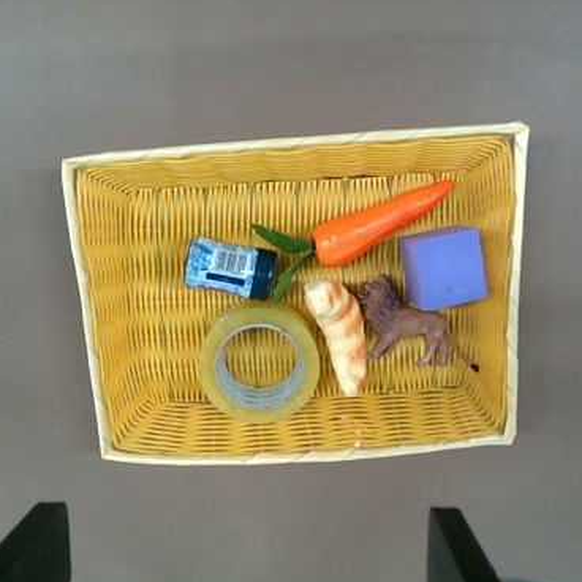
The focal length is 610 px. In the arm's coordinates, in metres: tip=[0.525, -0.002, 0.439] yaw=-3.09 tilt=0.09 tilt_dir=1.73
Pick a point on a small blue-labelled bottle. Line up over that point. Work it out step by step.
Small blue-labelled bottle: at (244, 271)
Going straight down, the gripper lands at: (273, 274)
Error right in the picture ≈ -0.027 m
Error up in the picture ≈ 0.004 m
Picture right, in the arm's axes = (cos(yaw), sin(yaw)) = (cos(-3.09), sin(-3.09)) = (-0.999, -0.052)
Picture up, in the arm's axes = (-sin(yaw), cos(yaw)) = (0.052, -0.999)
Move = error right × picture right + error up × picture up = -0.027 × (-0.999, -0.052) + 0.004 × (0.052, -0.999) = (0.027, -0.003) m
Goal = tip + move = (0.525, -0.002) + (0.027, -0.003) = (0.552, -0.005) m
Length of the move = √(0.027² + (-0.003)²) = 0.027 m
Lined up to begin with (within 0.02 m)? 0.027 ≥ 0.02, so no
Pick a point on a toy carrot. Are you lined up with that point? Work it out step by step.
Toy carrot: at (342, 239)
Going straight down, the gripper lands at: (273, 274)
Error right in the picture ≈ 0.061 m
Error up in the picture ≈ 0.030 m
Picture right, in the arm's axes = (cos(yaw), sin(yaw)) = (cos(-3.09), sin(-3.09)) = (-0.999, -0.052)
Picture up, in the arm's axes = (-sin(yaw), cos(yaw)) = (0.052, -0.999)
Move = error right × picture right + error up × picture up = 0.061 × (-0.999, -0.052) + 0.030 × (0.052, -0.999) = (-0.059, -0.033) m
Goal = tip + move = (0.525, -0.002) + (-0.059, -0.033) = (0.466, -0.035) m
Length of the move = √((-0.059)² + (-0.033)²) = 0.068 m
Lined up (within 0.02 m)? 0.068 ≥ 0.02, so no
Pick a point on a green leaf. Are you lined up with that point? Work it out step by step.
Green leaf: at (288, 244)
Going straight down, the gripper lands at: (273, 274)
Error right in the picture ≈ 0.013 m
Error up in the picture ≈ 0.025 m
Picture right, in the arm's axes = (cos(yaw), sin(yaw)) = (cos(-3.09), sin(-3.09)) = (-0.999, -0.052)
Picture up, in the arm's axes = (-sin(yaw), cos(yaw)) = (0.052, -0.999)
Move = error right × picture right + error up × picture up = 0.013 × (-0.999, -0.052) + 0.025 × (0.052, -0.999) = (-0.012, -0.026) m
Goal = tip + move = (0.525, -0.002) + (-0.012, -0.026) = (0.513, -0.028) m
Length of the move = √((-0.012)² + (-0.026)²) = 0.029 m
Lined up (within 0.02 m)? 0.029 ≥ 0.02, so no
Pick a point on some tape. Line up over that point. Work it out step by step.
Tape: at (244, 402)
Going straight down, the gripper lands at: (273, 274)
Error right in the picture ≈ -0.030 m
Error up in the picture ≈ -0.121 m
Picture right, in the arm's axes = (cos(yaw), sin(yaw)) = (cos(-3.09), sin(-3.09)) = (-0.999, -0.052)
Picture up, in the arm's axes = (-sin(yaw), cos(yaw)) = (0.052, -0.999)
Move = error right × picture right + error up × picture up = -0.030 × (-0.999, -0.052) + (-0.121) × (0.052, -0.999) = (0.024, 0.122) m
Goal = tip + move = (0.525, -0.002) + (0.024, 0.122) = (0.549, 0.120) m
Length of the move = √(0.024² + 0.122²) = 0.124 m
Lined up to begin with (within 0.02 m)? 0.124 ≥ 0.02, so no
